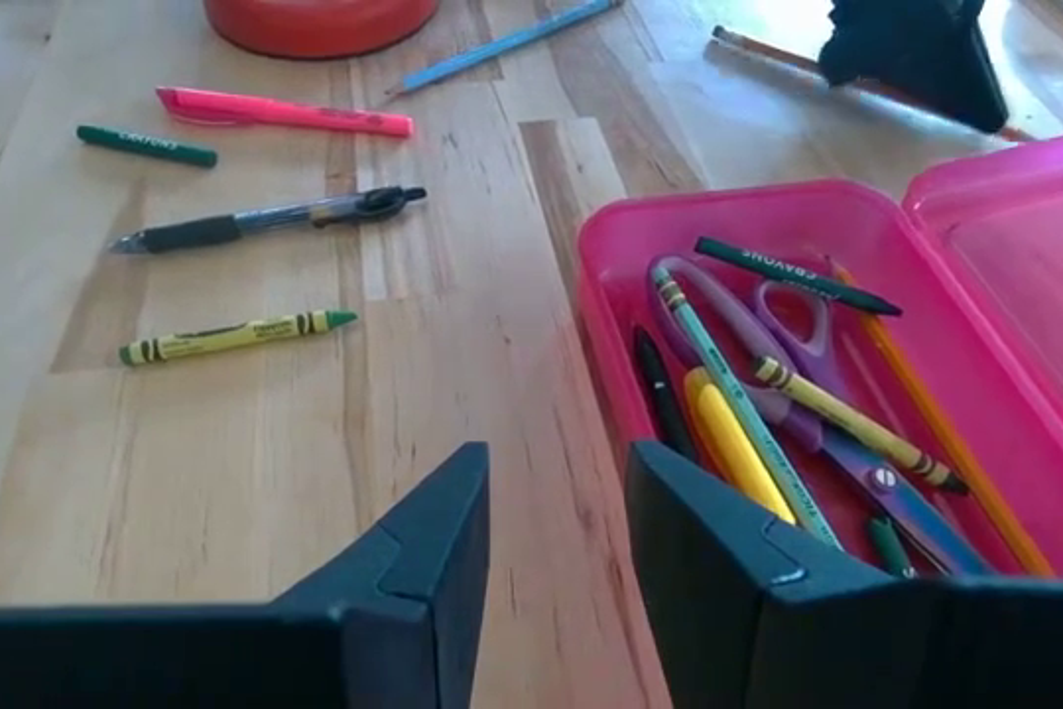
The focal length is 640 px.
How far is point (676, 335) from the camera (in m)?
0.25
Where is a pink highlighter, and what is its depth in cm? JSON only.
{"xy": [284, 113], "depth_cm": 33.2}
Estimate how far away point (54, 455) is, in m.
0.23
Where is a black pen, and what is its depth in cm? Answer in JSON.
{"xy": [268, 217], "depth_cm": 29.0}
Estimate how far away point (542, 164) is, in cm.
32.6
